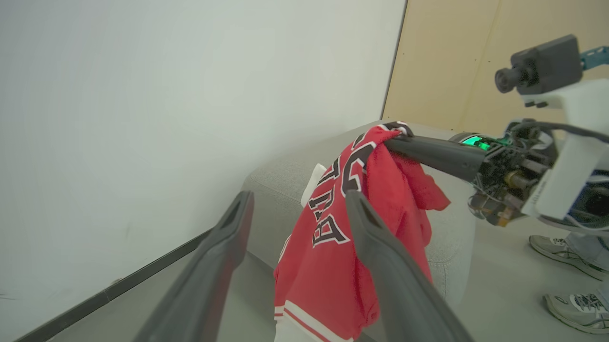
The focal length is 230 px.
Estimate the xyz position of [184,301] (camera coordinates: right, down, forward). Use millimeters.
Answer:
(-32, 37, 62)

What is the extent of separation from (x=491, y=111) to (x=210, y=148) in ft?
5.645

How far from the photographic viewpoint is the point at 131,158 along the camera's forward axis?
0.558 m

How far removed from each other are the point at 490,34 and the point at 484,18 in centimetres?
10.3

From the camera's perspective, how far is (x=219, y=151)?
0.765 m

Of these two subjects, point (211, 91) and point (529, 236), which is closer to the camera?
point (211, 91)

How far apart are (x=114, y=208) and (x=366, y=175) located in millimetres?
650

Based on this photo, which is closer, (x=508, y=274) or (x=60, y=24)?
(x=60, y=24)

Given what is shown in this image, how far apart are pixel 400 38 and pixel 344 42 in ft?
2.530

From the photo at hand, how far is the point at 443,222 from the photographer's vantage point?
0.452 meters

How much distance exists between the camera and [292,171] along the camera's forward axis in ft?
1.955

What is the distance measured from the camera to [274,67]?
83.6 centimetres

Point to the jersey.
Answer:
[333, 266]

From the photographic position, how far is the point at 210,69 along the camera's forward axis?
64.5 centimetres

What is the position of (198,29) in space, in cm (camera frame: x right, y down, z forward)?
(-27.0, -34.6, 58.1)

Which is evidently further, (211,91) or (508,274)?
(508,274)

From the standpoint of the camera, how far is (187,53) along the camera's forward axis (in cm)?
58.2

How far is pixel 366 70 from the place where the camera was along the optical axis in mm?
1466
